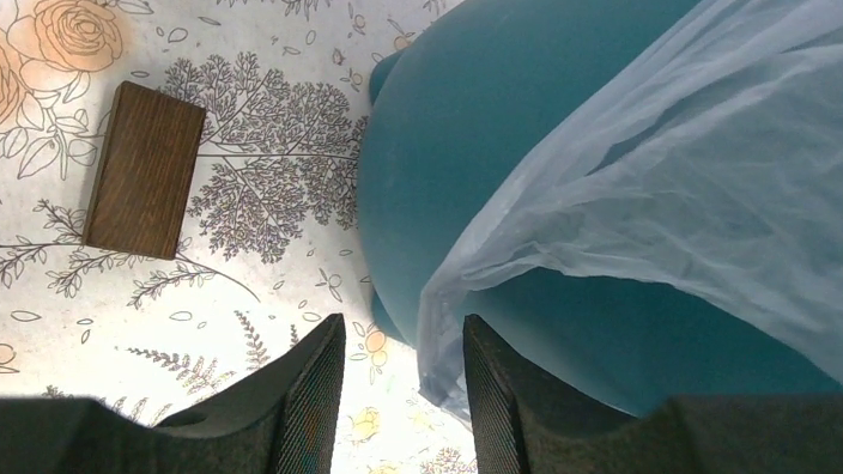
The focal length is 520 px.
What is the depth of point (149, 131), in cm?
18.4
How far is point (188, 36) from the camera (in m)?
0.20
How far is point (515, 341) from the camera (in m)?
0.14
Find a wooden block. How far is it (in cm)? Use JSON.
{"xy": [155, 123], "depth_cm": 18.5}
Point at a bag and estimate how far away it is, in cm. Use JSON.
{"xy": [691, 165], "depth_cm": 9.1}
